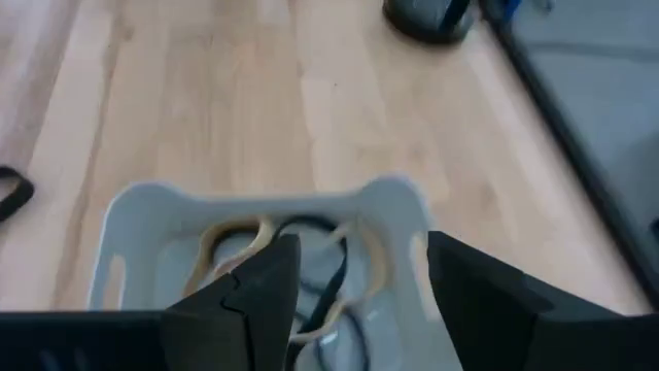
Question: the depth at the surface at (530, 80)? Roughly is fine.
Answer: 17 in

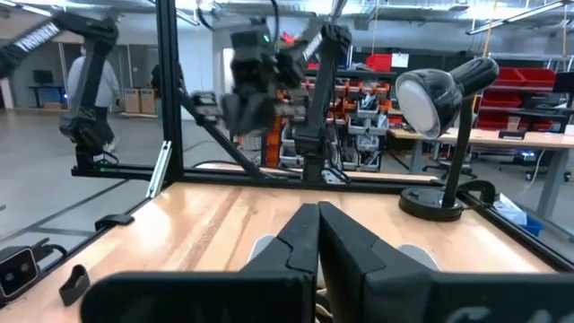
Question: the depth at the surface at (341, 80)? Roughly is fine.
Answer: 86 in

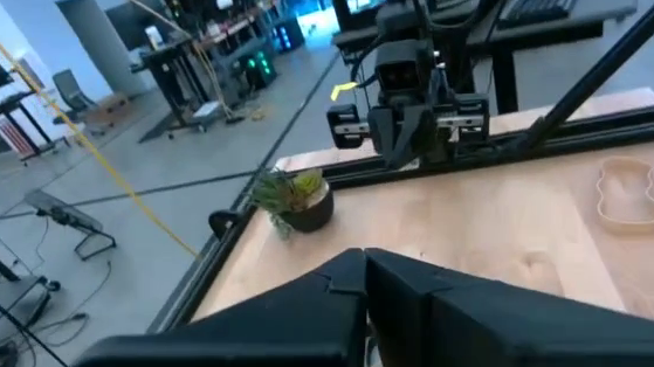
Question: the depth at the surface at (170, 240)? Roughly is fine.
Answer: 103 in

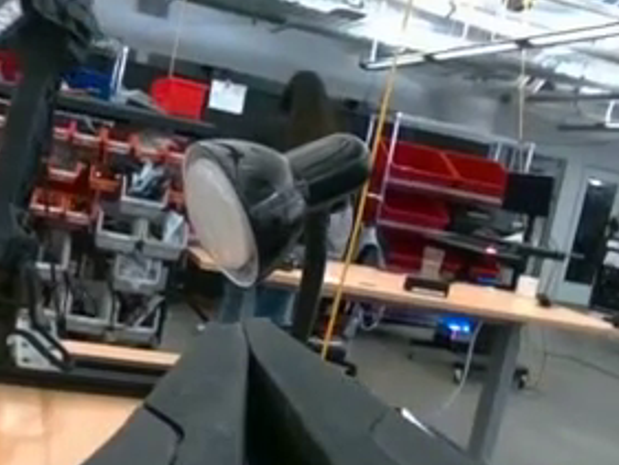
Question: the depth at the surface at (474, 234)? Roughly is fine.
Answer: 173 in

